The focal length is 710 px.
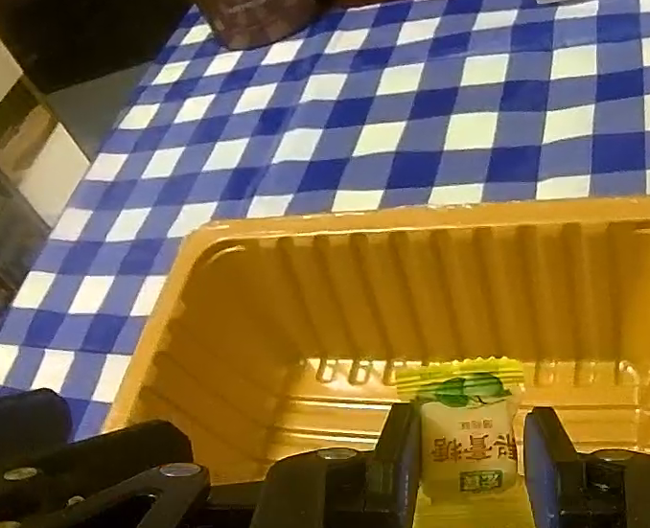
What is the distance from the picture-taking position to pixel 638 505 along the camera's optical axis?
0.246ft

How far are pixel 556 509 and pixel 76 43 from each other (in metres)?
0.899

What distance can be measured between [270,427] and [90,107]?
0.757 meters

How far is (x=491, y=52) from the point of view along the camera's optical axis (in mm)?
426

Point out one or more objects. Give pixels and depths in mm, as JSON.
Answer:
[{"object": "tray", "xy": [455, 213], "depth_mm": 260}, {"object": "cream candy", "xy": [463, 456], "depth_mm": 138}]

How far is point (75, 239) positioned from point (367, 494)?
1.378ft

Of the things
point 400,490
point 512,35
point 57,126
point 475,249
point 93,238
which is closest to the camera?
point 400,490

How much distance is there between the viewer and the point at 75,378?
1.266 ft

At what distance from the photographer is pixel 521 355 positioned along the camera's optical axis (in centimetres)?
28.0

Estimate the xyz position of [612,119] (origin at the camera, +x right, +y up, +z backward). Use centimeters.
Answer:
(14.8, 7.6, -34.7)

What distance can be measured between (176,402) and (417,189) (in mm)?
172

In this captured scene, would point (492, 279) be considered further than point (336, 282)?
No

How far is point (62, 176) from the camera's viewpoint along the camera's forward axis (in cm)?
112.4

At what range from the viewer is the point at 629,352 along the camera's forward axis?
25.8 cm

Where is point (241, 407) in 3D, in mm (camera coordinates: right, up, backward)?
(-37, -61, -302)

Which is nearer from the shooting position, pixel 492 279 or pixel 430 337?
pixel 492 279

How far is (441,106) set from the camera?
0.411m

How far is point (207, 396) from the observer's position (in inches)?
11.38
